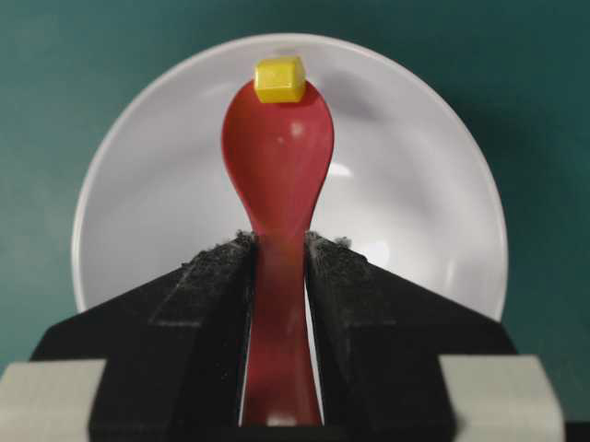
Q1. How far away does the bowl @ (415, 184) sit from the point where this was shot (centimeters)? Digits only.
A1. 22.9

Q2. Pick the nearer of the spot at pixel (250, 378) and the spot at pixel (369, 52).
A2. spot at pixel (250, 378)

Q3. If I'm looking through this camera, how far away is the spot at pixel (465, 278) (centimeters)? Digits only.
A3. 20.7

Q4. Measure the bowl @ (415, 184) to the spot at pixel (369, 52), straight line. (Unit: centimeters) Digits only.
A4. 5.6

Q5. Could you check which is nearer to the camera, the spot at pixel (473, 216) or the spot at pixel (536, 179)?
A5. spot at pixel (473, 216)

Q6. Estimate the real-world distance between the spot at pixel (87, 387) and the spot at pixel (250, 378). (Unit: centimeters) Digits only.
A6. 5.6

